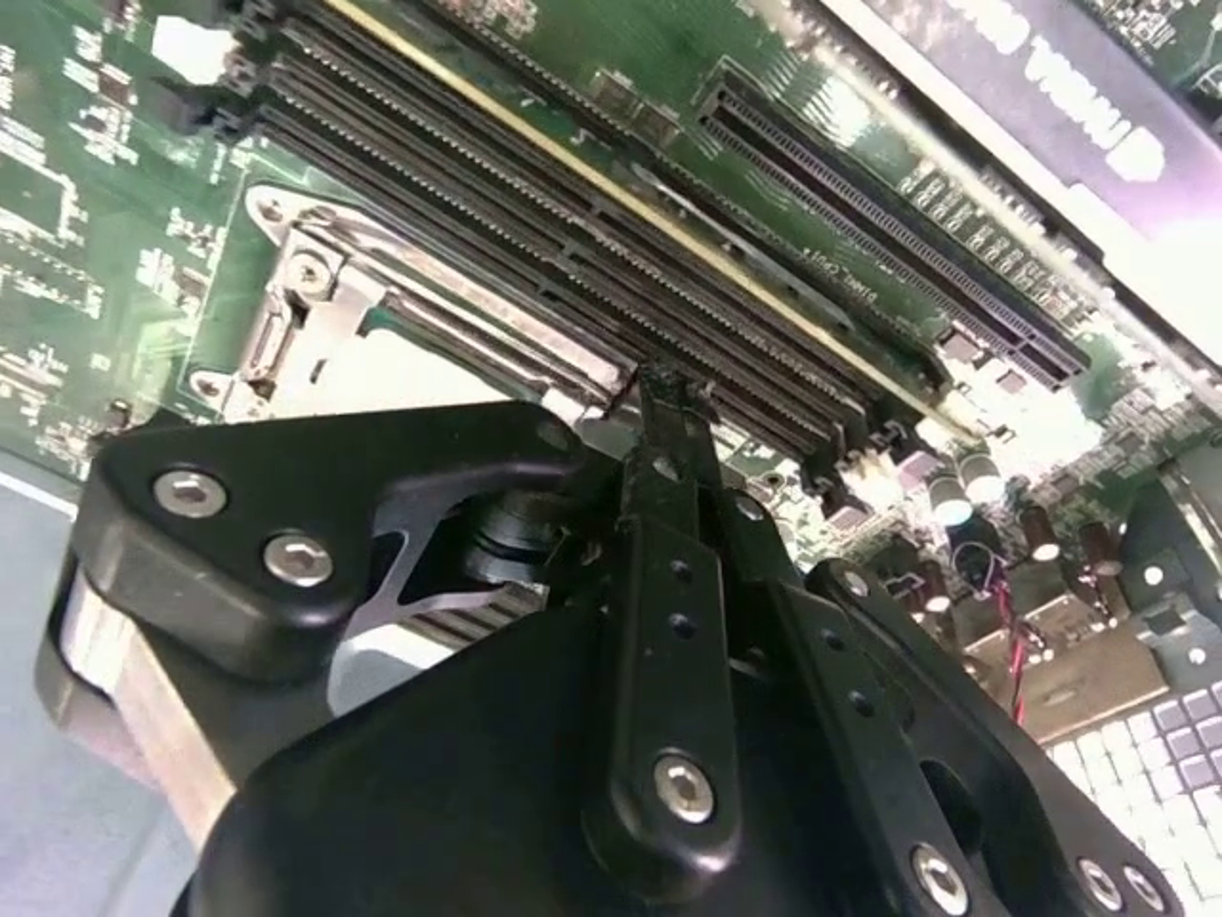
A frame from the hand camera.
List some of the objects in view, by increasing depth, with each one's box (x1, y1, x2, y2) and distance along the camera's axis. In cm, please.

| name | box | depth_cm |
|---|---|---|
| perforated metal panel | [1050, 682, 1222, 917] | 15.9 |
| green motherboard | [0, 0, 1222, 562] | 16.3 |

